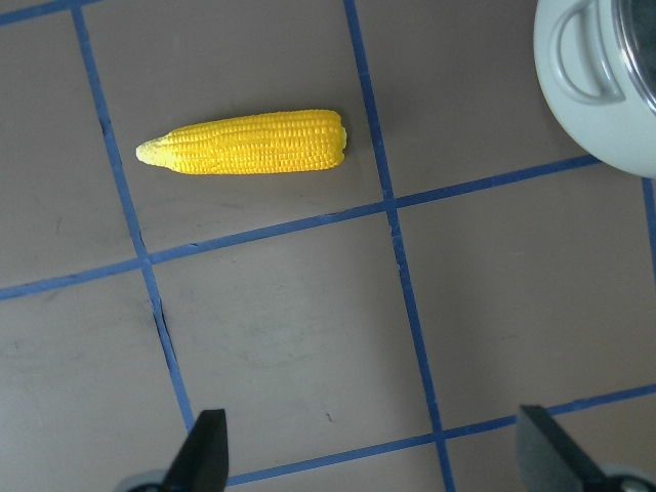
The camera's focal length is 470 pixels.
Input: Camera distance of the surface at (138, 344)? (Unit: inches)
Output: 18 inches.
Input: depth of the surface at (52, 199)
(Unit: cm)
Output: 44 centimetres.
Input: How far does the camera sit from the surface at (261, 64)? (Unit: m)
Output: 0.43 metres.
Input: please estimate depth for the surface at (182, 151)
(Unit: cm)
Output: 40 centimetres.
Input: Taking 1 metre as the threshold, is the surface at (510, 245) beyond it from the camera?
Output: No.
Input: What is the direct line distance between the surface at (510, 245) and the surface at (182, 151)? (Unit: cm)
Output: 31 centimetres.
